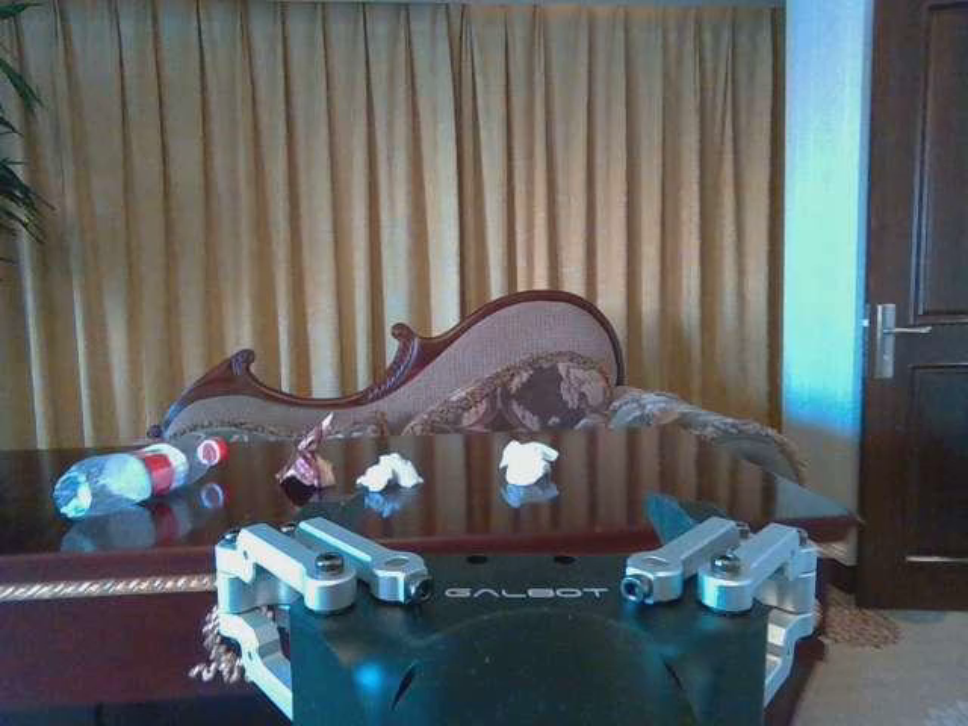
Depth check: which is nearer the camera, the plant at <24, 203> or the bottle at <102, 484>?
the bottle
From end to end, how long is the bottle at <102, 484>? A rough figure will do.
0.20 m
